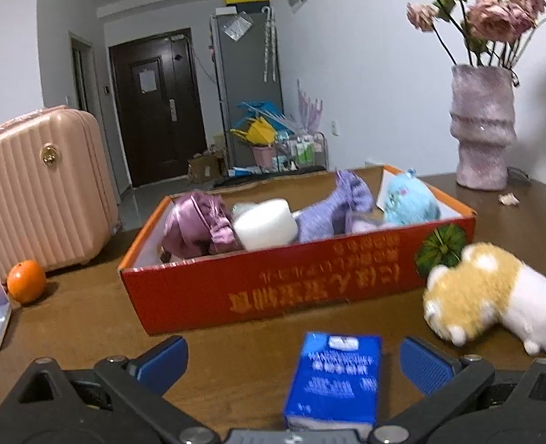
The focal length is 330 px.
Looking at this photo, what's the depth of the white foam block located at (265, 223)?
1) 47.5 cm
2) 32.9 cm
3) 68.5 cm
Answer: 2) 32.9 cm
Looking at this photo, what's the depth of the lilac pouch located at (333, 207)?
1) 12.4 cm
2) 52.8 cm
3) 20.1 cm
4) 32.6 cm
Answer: 4) 32.6 cm
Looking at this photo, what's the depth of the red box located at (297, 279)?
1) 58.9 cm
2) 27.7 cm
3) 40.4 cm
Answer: 2) 27.7 cm
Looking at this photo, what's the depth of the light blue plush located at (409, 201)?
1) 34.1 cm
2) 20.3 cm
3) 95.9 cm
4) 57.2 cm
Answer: 1) 34.1 cm
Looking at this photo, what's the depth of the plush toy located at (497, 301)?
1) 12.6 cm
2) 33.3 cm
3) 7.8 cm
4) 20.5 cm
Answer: 4) 20.5 cm
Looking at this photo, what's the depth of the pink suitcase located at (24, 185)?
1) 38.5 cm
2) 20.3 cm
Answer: 1) 38.5 cm
